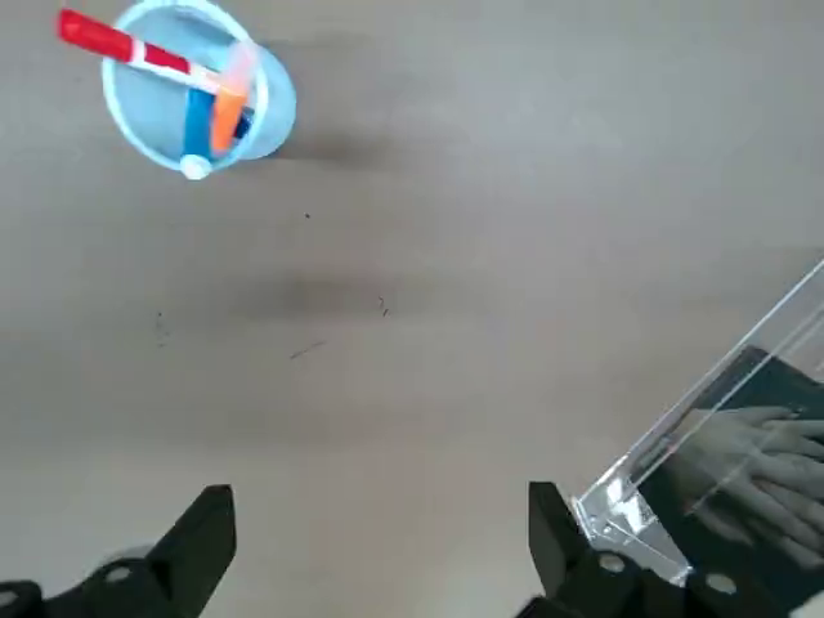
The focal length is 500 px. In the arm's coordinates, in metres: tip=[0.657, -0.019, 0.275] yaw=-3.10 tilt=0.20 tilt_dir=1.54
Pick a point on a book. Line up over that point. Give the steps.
Book: at (757, 452)
Where the gripper would land: (409, 277)
Error right in the image ≈ 0.267 m
Error up in the image ≈ -0.121 m
Image right, in the arm's axes = (cos(yaw), sin(yaw)) = (cos(-3.10), sin(-3.10)) = (-0.999, -0.042)
Image up, in the arm's axes = (-sin(yaw), cos(yaw)) = (0.042, -0.999)
Move = error right × image right + error up × image up = 0.267 × (-0.999, -0.042) + (-0.121) × (0.042, -0.999) = (-0.272, 0.110) m
Goal = tip + move = (0.657, -0.019) + (-0.272, 0.110) = (0.385, 0.091) m
Length of the move = √((-0.272)² + 0.110²) = 0.293 m
Already lined up (within 0.02 m)? 0.293 ≥ 0.02, so no
